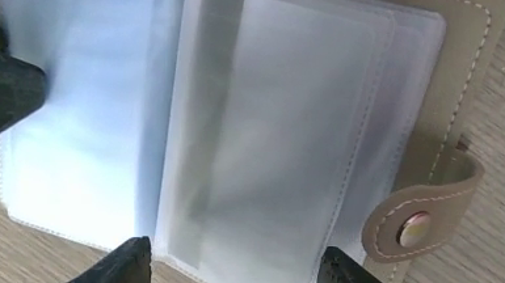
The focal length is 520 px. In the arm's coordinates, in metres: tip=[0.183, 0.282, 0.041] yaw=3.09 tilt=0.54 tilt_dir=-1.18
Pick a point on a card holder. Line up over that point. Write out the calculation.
Card holder: at (252, 109)
Where the gripper would land: (244, 231)
Offset right in the image ≈ 0.002 m
Offset up in the image ≈ 0.040 m
Image right, in the arm's axes = (cos(yaw), sin(yaw)) = (cos(3.09), sin(3.09)) = (-0.999, 0.052)
Image up, in the arm's axes = (-sin(yaw), cos(yaw)) = (-0.052, -0.999)
Move = offset right × image right + offset up × image up = 0.002 × (-0.999, 0.052) + 0.040 × (-0.052, -0.999) = (-0.004, -0.040) m
New position = tip + move = (0.183, 0.282) + (-0.004, -0.040) = (0.179, 0.242) m
Length of the move = √((-0.004)² + (-0.040)²) = 0.040 m
Already lined up (within 0.02 m)? 0.040 ≥ 0.02, so no
